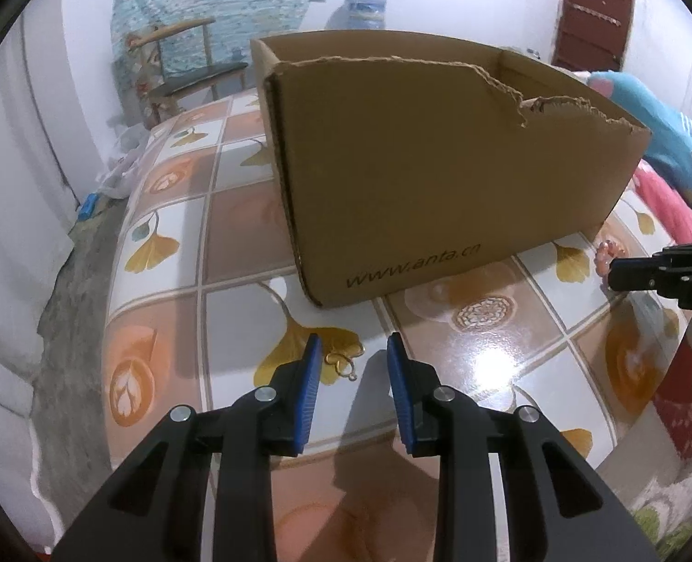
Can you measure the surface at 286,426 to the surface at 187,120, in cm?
approximately 44.9 cm
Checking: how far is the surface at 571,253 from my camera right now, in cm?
approximately 16.7 cm
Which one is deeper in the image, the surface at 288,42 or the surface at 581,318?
the surface at 288,42
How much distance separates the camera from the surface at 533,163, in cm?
approximately 9.7 cm
